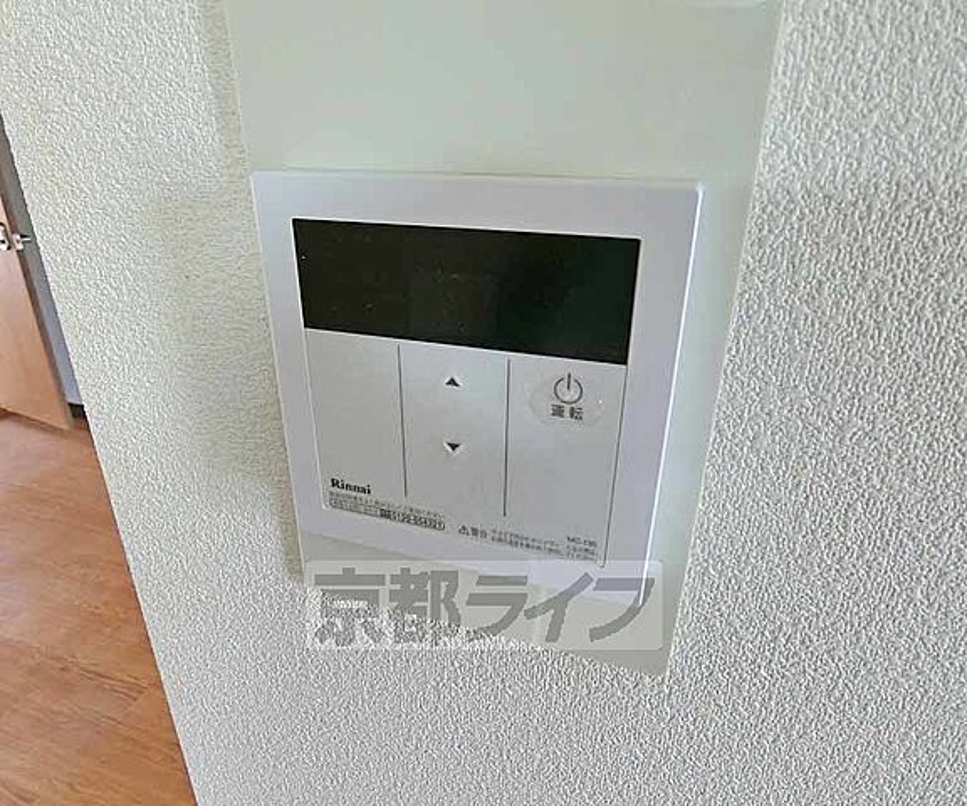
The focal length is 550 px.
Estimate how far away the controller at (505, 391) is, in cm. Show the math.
Opposite edges: (272, 349), (679, 349)
True size ≈ 12.8 cm
Size in pixels = 679 - 272 = 407 px
Distance = focal length · true size / size in pixels = 550 · 12.8 / 407 = 17.3 cm
